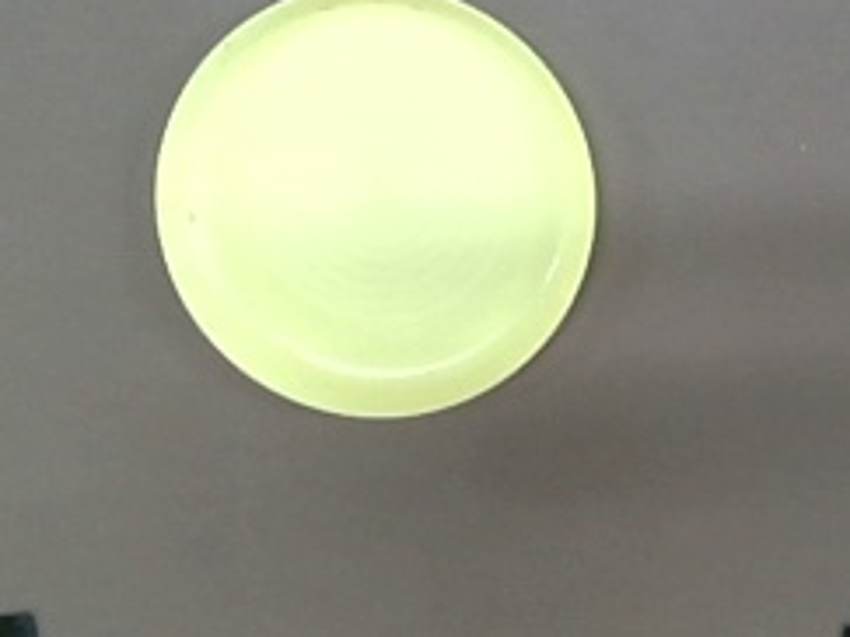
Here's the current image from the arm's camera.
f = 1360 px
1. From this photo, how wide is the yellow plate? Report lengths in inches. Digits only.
7.3
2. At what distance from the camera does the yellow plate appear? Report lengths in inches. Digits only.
22.9
